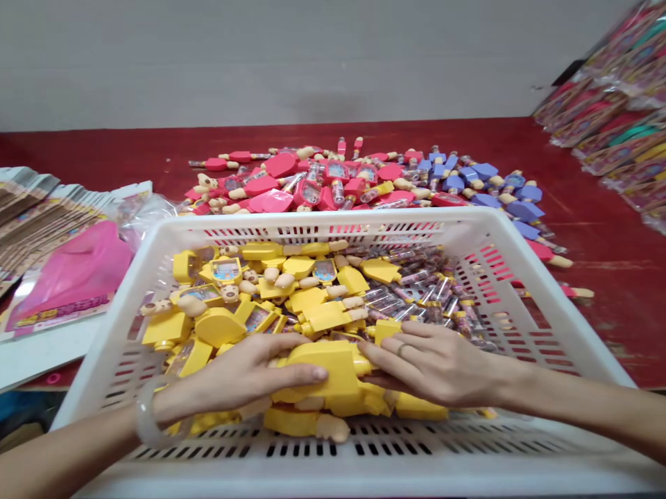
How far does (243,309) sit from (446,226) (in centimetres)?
43.1

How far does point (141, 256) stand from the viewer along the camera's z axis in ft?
0.99

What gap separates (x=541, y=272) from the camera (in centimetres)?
34.0

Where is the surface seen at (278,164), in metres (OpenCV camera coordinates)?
(-0.119, -0.247, 0.469)

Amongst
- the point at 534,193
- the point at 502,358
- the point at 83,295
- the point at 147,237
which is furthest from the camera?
the point at 534,193

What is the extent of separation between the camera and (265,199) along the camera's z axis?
427 millimetres

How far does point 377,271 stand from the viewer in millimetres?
471

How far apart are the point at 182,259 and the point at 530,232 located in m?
0.81

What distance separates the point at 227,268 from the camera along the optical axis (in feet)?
1.25

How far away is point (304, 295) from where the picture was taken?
0.42 m

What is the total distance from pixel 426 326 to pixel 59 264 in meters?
0.79

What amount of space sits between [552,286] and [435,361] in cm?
25.2

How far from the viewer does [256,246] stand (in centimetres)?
42.2

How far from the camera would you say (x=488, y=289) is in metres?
0.44

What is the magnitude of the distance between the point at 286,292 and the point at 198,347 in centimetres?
17.4

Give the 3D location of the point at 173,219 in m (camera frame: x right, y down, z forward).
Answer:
(-0.280, -0.069, 0.352)

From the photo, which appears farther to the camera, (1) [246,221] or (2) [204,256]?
(2) [204,256]

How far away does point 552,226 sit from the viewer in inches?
26.00

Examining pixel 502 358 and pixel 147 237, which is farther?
pixel 147 237

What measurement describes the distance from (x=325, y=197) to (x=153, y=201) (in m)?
0.51

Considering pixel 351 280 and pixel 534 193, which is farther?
pixel 534 193

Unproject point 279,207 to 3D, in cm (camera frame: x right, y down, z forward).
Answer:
(-10.6, -11.1, 42.2)

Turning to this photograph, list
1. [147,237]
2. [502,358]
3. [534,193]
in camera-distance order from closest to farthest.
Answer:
[502,358] → [147,237] → [534,193]
